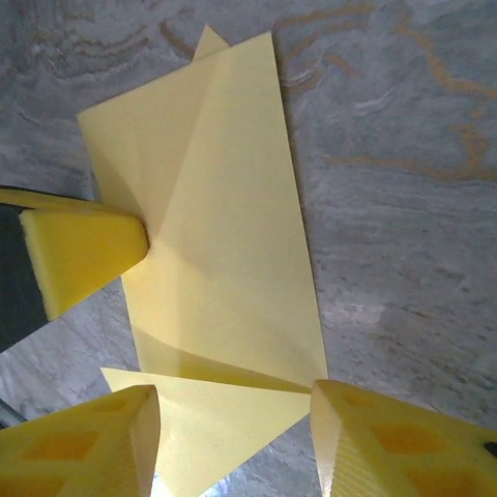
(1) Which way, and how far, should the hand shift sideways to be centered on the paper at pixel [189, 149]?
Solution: 0.013m left
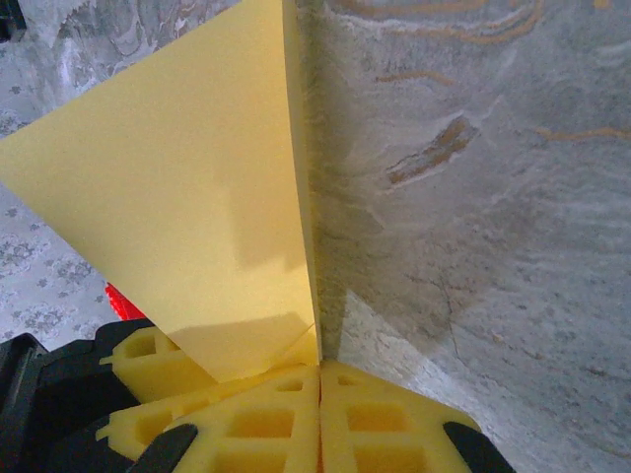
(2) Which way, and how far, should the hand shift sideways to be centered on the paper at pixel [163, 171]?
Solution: 0.037m left
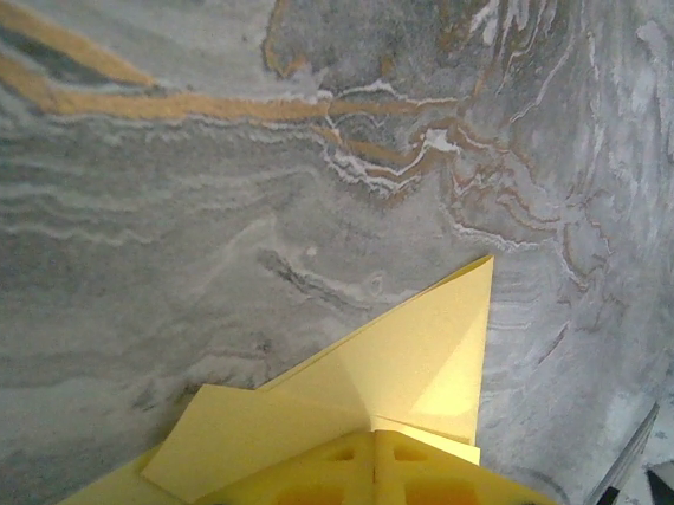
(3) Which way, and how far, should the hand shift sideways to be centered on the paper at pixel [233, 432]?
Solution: 0.020m left
